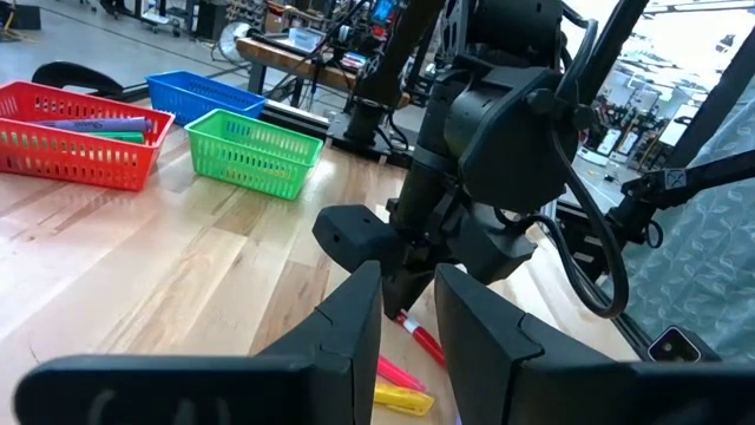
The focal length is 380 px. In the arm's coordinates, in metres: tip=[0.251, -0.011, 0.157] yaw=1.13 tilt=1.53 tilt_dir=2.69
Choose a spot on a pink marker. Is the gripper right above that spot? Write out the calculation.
Pink marker: at (389, 371)
Going straight down, the gripper lands: below the image
Offset right in the image ~ 0.045 m
Offset up in the image ~ 0.129 m
Image right, in the arm's axes = (cos(yaw), sin(yaw)) = (cos(1.13), sin(1.13)) = (0.427, 0.904)
Image up, in the arm's axes = (-sin(yaw), cos(yaw)) = (-0.904, 0.427)
Move = offset right * image right + offset up * image up = 0.045 * (0.427, 0.904) + 0.129 * (-0.904, 0.427) = (-0.097, 0.096) m
New position = tip + move = (0.251, -0.011) + (-0.097, 0.096) = (0.154, 0.085) m
Distance to move = sqrt((-0.097)**2 + 0.096**2) = 0.136 m
Lined up (within 0.02 m)? 0.136 >= 0.02, so no
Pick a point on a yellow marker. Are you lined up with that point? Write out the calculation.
Yellow marker: at (405, 400)
Going straight down, the gripper lands: below the image
Offset right in the image ~ 0.057 m
Offset up in the image ~ 0.104 m
Image right, in the arm's axes = (cos(yaw), sin(yaw)) = (cos(1.13), sin(1.13)) = (0.427, 0.904)
Image up, in the arm's axes = (-sin(yaw), cos(yaw)) = (-0.904, 0.427)
Move = offset right * image right + offset up * image up = 0.057 * (0.427, 0.904) + 0.104 * (-0.904, 0.427) = (-0.070, 0.096) m
New position = tip + move = (0.251, -0.011) + (-0.070, 0.096) = (0.181, 0.085) m
Distance to move = sqrt((-0.070)**2 + 0.096**2) = 0.119 m
Lined up (within 0.02 m)? 0.119 >= 0.02, so no
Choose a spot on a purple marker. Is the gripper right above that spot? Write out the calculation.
Purple marker: at (103, 124)
Going straight down, the gripper lands: below the image
Offset right in the image ~ -0.292 m
Offset up in the image ~ 0.316 m
Image right, in the arm's axes = (cos(yaw), sin(yaw)) = (cos(1.13), sin(1.13)) = (0.427, 0.904)
Image up, in the arm's axes = (-sin(yaw), cos(yaw)) = (-0.904, 0.427)
Move = offset right * image right + offset up * image up = -0.292 * (0.427, 0.904) + 0.316 * (-0.904, 0.427) = (-0.410, -0.129) m
New position = tip + move = (0.251, -0.011) + (-0.410, -0.129) = (-0.159, -0.140) m
Distance to move = sqrt((-0.410)**2 + (-0.129)**2) = 0.430 m
Lined up (within 0.02 m)? 0.430 >= 0.02, so no
